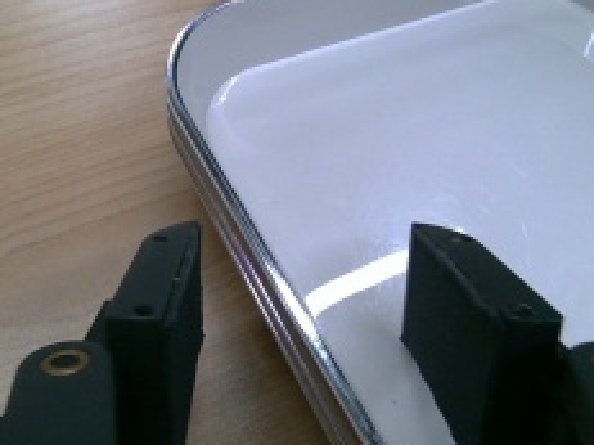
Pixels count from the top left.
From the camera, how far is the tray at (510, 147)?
16.3cm
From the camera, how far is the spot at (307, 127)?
15.3cm
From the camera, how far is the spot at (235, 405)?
12.0cm
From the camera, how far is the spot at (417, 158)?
15.4cm
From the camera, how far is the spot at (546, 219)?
14.7cm
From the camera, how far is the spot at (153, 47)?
17.0cm
